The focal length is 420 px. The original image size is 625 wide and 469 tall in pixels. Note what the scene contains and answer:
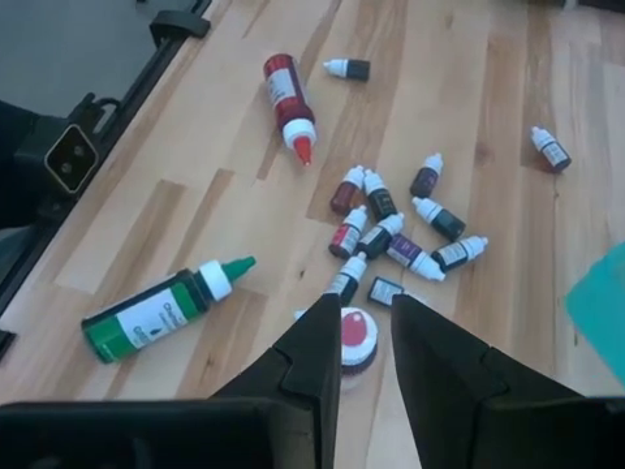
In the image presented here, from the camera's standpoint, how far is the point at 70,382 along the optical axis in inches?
11.33

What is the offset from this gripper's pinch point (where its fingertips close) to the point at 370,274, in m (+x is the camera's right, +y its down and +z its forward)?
(0.032, 0.012, 0.224)

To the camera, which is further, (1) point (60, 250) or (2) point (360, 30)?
(2) point (360, 30)

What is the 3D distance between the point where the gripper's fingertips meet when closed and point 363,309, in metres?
0.21

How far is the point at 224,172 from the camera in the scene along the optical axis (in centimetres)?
37.5

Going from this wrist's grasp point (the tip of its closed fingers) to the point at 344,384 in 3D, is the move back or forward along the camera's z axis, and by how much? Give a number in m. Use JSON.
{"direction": "forward", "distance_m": 0.181}

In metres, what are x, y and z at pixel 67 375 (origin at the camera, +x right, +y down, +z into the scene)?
(-0.167, 0.096, 0.290)

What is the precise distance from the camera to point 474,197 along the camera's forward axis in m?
0.37

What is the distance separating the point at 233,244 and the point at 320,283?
0.08 meters

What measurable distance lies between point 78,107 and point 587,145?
0.47 meters

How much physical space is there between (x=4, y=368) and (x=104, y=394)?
0.07 meters

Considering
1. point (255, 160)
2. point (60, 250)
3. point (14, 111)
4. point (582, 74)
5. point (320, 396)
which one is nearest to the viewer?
point (320, 396)

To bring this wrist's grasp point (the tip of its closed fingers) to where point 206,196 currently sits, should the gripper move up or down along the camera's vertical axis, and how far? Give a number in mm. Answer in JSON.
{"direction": "up", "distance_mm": 52}

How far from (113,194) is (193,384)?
0.577 ft

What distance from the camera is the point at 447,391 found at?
68mm

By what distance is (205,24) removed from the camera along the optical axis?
1.515 feet

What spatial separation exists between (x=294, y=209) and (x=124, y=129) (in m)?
0.18

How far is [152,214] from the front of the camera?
0.35 metres

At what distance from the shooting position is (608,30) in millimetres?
499

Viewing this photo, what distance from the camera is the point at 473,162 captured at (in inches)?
15.42

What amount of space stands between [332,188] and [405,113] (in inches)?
4.65

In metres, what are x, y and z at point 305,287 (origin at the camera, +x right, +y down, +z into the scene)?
(-0.005, 0.041, 0.326)

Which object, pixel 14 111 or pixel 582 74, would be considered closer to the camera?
pixel 582 74

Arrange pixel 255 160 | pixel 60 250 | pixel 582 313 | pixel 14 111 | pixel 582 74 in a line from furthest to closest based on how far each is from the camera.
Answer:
pixel 14 111
pixel 582 74
pixel 255 160
pixel 60 250
pixel 582 313

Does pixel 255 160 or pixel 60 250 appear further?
pixel 255 160

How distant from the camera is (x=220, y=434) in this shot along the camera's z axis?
0.04 meters

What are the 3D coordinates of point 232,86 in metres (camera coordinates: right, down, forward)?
(-0.080, -0.148, 0.426)
